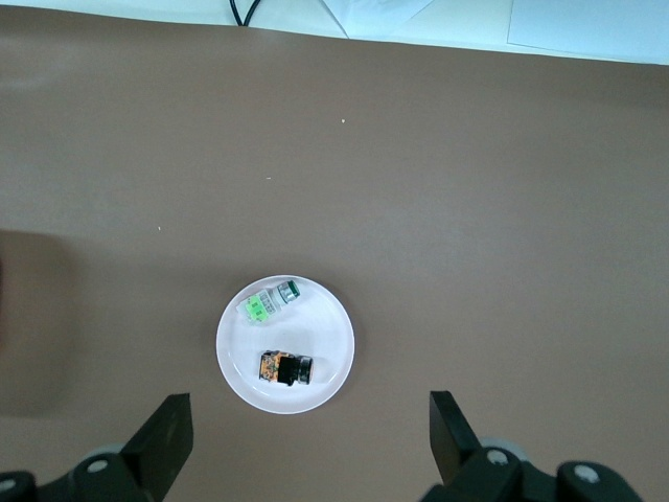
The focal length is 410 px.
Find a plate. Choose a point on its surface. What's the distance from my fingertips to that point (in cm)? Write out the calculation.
Where the fingertips would meet: pixel (310, 400), depth ≈ 16.4 cm
Plate: pixel (312, 326), depth ≈ 55.1 cm
Ahead = object depth - fingertip depth = 55.1 - 16.4 = 38.7 cm
Right of the fingertips ≈ -2.3 cm
Down from the fingertips ≈ 4.1 cm
Distance = √(ahead² + right² + down²) = √(38.7² + (-2.3)² + 4.1²) = 39.0 cm
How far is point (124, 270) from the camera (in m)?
0.561
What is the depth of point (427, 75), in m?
0.554
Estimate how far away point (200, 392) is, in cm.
55.6
